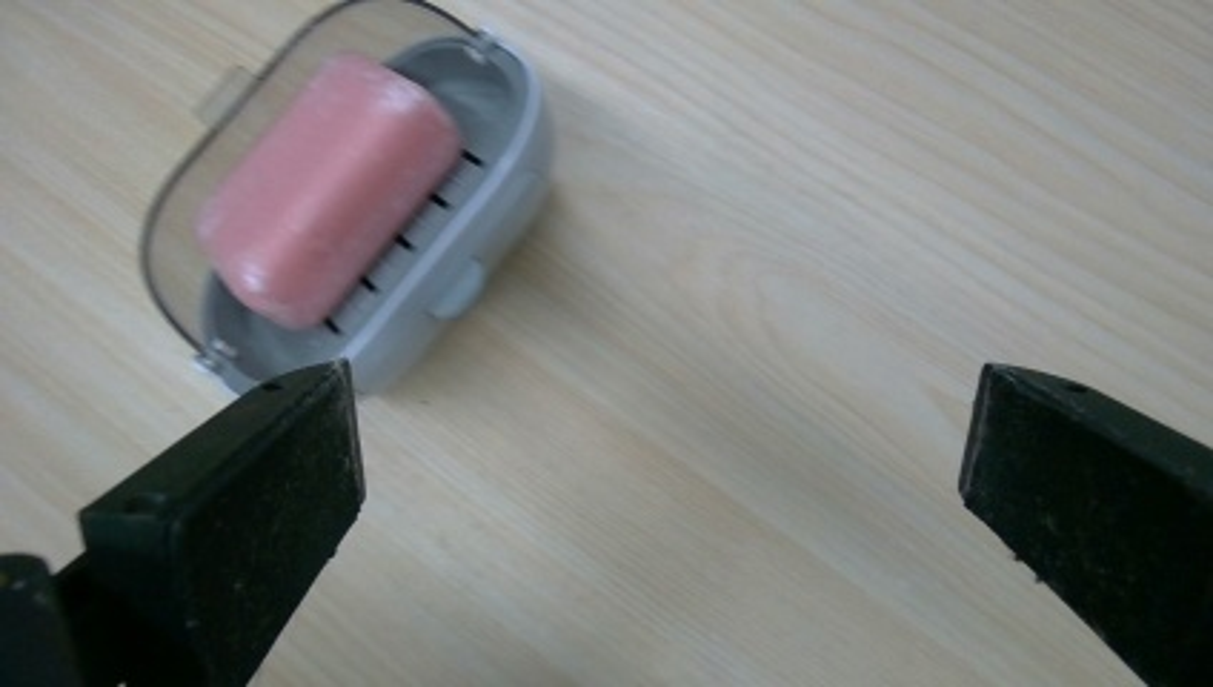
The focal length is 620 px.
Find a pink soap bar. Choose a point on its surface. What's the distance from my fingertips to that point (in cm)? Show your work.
Where the fingertips would meet: at (654, 379), depth ≈ 11.2 cm
Pink soap bar: at (304, 213), depth ≈ 17.6 cm
Forward = object depth - fingertip depth = 17.6 - 11.2 = 6.4 cm
Right of the fingertips ≈ -9.4 cm
Down from the fingertips ≈ -4.3 cm
Total distance = √(forward² + right² + down²) = √(6.4² + (-9.4)² + (-4.3)²) = 12.2 cm
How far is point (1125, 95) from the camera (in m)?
0.219
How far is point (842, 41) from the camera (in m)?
0.228
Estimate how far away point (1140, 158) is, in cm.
21.7
